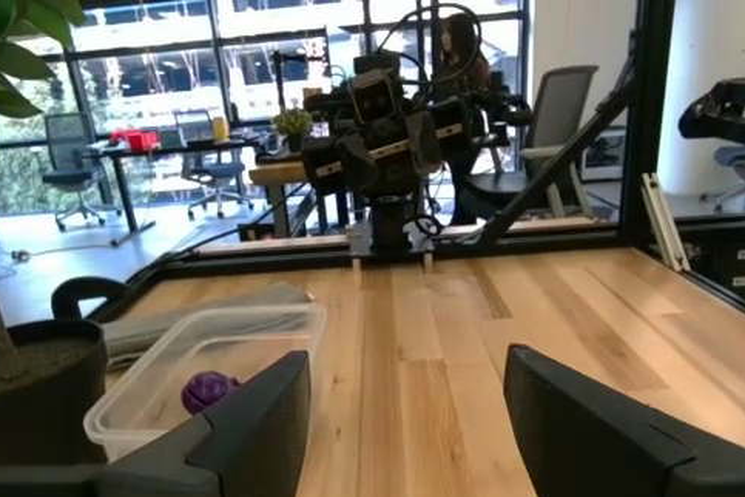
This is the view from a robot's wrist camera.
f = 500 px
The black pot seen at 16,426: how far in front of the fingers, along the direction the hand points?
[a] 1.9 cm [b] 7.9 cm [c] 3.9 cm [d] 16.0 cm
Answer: [d]
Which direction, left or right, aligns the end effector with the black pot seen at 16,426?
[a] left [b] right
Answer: [a]
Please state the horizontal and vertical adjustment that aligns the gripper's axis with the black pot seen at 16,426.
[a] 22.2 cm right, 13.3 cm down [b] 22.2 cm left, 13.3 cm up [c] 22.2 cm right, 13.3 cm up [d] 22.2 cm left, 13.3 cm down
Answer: [d]
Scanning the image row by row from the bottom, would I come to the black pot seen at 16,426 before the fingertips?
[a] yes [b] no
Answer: [a]
